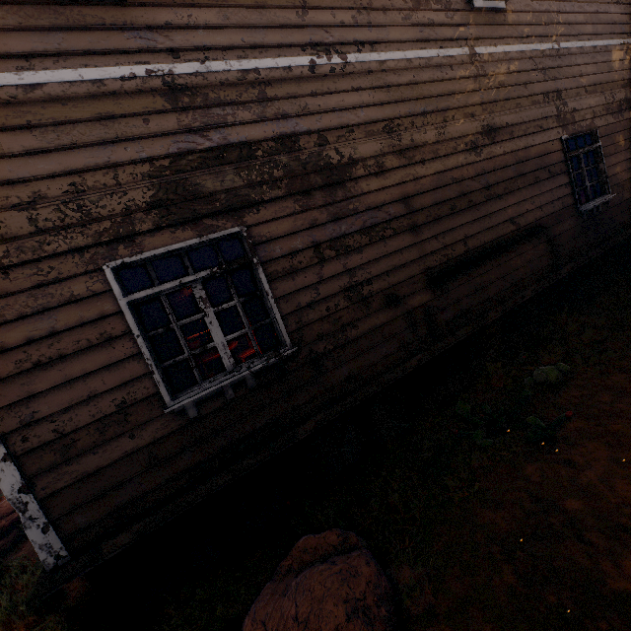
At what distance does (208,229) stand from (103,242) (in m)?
0.96

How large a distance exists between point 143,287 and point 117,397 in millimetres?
12140

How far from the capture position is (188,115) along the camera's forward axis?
3.26 meters

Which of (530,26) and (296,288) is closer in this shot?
(296,288)

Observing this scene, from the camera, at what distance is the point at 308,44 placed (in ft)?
12.6

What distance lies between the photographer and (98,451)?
2889 millimetres

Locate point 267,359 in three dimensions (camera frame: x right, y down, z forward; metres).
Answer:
(-0.54, 0.49, 3.53)

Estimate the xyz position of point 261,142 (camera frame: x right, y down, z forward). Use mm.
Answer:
(-611, -1968, 3588)

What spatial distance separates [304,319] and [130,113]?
105 inches

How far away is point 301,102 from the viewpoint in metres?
3.80

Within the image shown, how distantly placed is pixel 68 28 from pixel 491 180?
568 cm

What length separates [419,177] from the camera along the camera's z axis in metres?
4.57

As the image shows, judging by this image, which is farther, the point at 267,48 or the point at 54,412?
the point at 267,48

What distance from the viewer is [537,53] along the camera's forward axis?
5.84 meters

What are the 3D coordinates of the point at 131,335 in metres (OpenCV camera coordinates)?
(-1.76, 0.19, 3.02)

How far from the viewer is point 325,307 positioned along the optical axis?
3.90 meters

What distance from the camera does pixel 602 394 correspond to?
12.7ft

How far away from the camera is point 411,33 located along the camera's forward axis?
4547 millimetres

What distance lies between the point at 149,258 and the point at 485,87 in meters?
5.86

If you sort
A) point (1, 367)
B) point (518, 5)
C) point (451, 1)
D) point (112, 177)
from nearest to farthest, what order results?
point (1, 367)
point (112, 177)
point (451, 1)
point (518, 5)

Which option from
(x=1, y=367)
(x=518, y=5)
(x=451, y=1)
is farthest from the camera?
(x=518, y=5)

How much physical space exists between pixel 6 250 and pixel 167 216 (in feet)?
4.25
